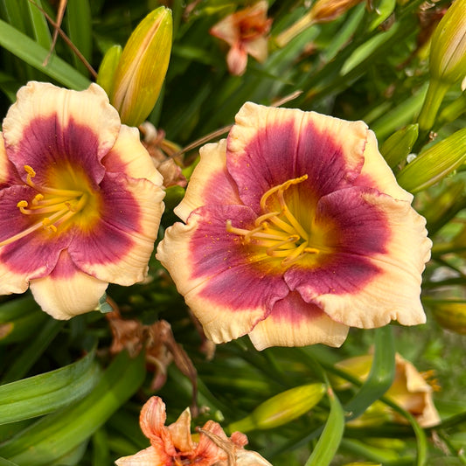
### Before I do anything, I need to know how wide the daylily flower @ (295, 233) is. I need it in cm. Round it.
11 centimetres

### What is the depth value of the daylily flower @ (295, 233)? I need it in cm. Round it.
41 centimetres

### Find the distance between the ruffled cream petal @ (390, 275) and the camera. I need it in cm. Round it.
37 centimetres

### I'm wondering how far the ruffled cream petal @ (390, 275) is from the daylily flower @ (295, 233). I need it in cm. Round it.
5 centimetres

